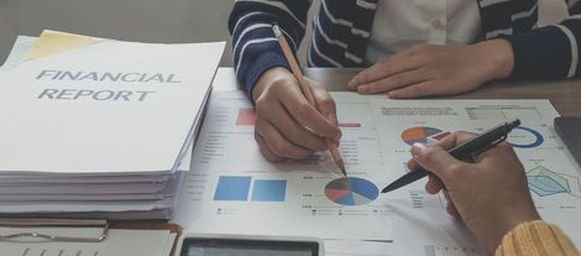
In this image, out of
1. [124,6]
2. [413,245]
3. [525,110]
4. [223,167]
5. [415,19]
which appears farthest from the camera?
[124,6]

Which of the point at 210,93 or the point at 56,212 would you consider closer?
the point at 56,212

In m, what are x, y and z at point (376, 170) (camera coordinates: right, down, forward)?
(0.09, 0.04, 0.62)

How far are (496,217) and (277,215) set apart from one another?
0.19m

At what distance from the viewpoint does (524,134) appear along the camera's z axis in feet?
2.27

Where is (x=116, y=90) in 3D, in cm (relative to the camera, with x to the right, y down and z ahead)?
(-19, -4, 69)

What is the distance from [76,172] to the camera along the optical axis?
0.53m

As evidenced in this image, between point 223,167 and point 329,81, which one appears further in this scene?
point 329,81

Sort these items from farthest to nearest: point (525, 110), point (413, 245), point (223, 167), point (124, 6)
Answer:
point (124, 6)
point (525, 110)
point (223, 167)
point (413, 245)

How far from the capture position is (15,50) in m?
0.82

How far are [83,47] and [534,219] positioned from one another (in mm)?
592

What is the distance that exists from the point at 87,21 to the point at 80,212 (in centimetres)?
151

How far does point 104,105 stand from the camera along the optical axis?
655 mm

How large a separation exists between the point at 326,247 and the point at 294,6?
511 millimetres

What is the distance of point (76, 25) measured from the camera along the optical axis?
1942mm

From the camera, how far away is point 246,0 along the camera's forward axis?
90 centimetres

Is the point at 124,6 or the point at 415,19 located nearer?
the point at 415,19

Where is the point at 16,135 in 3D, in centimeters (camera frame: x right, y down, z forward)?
(-26, 1, 60)

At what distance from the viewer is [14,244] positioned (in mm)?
522

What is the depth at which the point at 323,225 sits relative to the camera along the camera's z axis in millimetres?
543

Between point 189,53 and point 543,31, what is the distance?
0.49 m

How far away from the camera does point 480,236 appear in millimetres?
499

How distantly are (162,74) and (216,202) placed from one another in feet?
0.72
